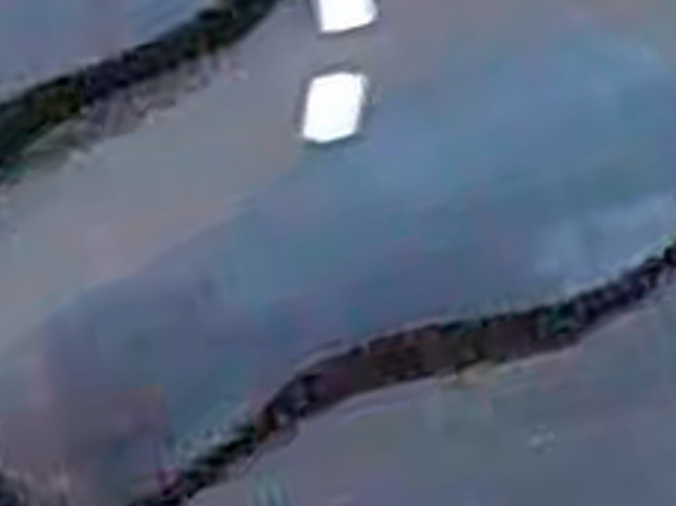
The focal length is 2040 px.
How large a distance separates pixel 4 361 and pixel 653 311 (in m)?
0.201

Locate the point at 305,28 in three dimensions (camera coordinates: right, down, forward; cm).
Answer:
(-1.1, -7.6, 69.4)

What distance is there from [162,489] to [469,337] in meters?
0.103

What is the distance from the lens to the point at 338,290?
25.41 inches

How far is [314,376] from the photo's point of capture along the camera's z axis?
63.3 cm

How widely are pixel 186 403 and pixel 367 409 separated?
56 millimetres

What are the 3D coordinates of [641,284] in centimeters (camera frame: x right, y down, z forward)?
(9.4, 1.0, 62.9)

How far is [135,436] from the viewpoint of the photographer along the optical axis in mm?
629

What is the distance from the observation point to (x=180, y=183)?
67.5cm

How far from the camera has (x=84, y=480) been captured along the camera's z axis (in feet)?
2.039

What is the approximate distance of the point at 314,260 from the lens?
65.3cm

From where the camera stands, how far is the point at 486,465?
61.6 cm

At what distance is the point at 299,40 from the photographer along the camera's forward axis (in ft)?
2.271

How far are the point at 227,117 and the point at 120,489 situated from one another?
0.439ft

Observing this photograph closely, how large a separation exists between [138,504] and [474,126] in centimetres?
16.2

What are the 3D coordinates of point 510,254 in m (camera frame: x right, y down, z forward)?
(0.054, 0.001, 0.639)

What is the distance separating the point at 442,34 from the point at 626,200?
95 mm

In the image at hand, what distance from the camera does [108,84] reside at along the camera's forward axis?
68.6 centimetres
